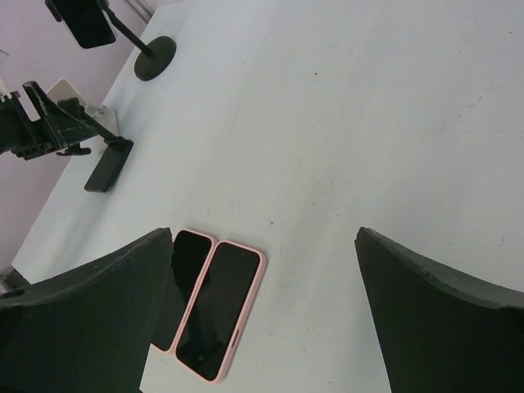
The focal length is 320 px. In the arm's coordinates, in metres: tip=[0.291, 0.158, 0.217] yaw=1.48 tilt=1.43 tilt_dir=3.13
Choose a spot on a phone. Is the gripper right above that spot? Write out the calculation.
Phone: pixel (219, 307)
Where the gripper would land: (368, 308)
Error right in the picture: about -0.168 m
Error up in the picture: about 0.016 m
Picture right, in the arm's axes = (cos(yaw), sin(yaw)) = (cos(1.48), sin(1.48)) = (0.091, 0.996)
Picture up, in the arm's axes = (-sin(yaw), cos(yaw)) = (-0.996, 0.091)
Move = error right * picture right + error up * picture up = -0.168 * (0.091, 0.996) + 0.016 * (-0.996, 0.091) = (-0.031, -0.166) m
New position = tip + move = (0.291, 0.158) + (-0.031, -0.166) = (0.260, -0.008) m
Distance to move = sqrt((-0.031)^2 + (-0.166)^2) = 0.169 m
Lined up (within 0.02 m)? 0.169 >= 0.02, so no
